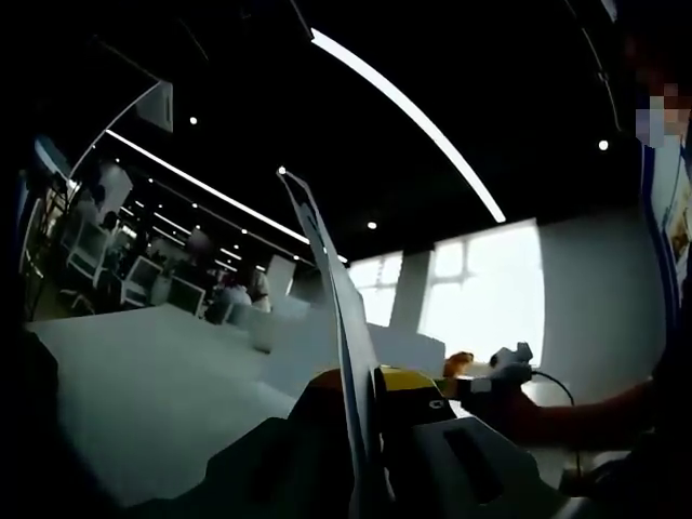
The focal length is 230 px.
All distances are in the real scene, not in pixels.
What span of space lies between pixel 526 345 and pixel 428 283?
3113mm

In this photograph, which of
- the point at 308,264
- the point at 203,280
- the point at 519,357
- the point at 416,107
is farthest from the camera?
the point at 308,264

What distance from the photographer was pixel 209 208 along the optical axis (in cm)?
451.4

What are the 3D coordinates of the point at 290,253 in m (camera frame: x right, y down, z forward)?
(-1.958, -0.179, 5.671)

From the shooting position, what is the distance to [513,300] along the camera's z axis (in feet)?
7.138

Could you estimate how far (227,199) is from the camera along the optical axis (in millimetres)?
3505

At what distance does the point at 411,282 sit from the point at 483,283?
1269 millimetres

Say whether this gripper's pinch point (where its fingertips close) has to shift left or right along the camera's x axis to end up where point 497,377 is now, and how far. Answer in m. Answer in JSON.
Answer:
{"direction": "right", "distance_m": 0.196}

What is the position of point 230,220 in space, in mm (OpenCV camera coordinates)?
(-3346, -999, 4869)

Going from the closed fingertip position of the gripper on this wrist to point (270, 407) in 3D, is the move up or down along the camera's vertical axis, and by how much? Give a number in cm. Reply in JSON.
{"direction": "down", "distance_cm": 14.9}

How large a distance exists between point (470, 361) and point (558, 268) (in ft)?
4.806

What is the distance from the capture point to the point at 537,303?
1.903 meters

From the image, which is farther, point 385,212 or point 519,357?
point 385,212

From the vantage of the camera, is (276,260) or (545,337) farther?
(276,260)

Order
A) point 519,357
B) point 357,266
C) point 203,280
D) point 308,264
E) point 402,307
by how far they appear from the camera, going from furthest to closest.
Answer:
point 308,264 > point 357,266 > point 402,307 > point 203,280 > point 519,357

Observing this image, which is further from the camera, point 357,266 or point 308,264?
point 308,264

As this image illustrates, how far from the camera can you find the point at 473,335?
7.859 feet

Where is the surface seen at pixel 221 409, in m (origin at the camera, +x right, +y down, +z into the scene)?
(-0.159, 0.163, 0.172)

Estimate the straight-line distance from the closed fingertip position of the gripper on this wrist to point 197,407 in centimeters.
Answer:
19.8

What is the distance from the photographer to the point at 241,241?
4812 millimetres

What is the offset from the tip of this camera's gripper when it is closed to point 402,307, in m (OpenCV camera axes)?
(0.579, 0.692, 3.398)

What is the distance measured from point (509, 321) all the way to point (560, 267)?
33.35 inches

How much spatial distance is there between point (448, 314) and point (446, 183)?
1.732 m

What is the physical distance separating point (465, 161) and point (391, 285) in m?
2.573

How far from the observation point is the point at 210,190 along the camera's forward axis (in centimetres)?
329.7

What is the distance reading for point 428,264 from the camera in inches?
137.81

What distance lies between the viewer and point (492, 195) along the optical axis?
6.773 ft
